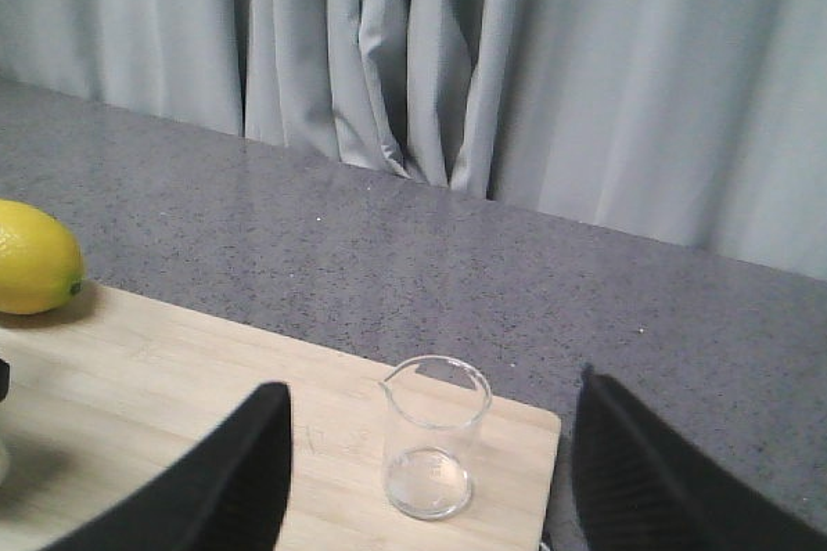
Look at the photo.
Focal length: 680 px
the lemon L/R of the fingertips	left
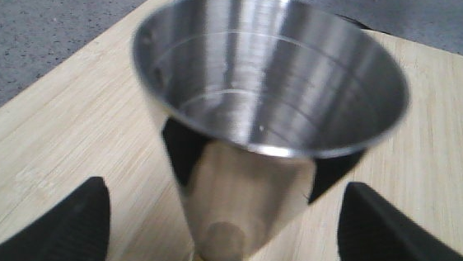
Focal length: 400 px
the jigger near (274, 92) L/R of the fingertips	right
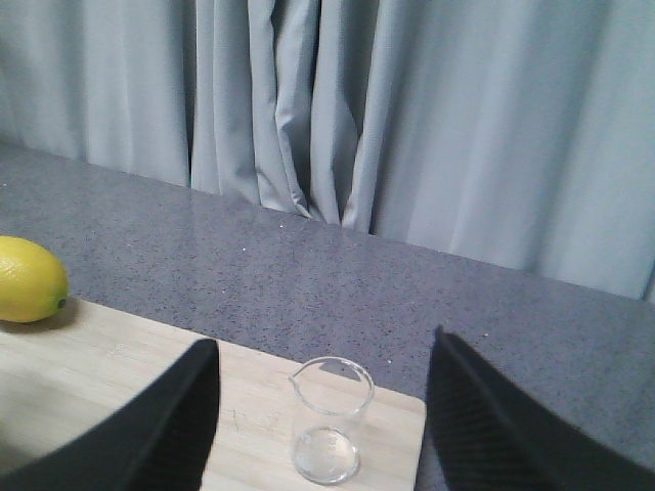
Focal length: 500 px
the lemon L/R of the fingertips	left
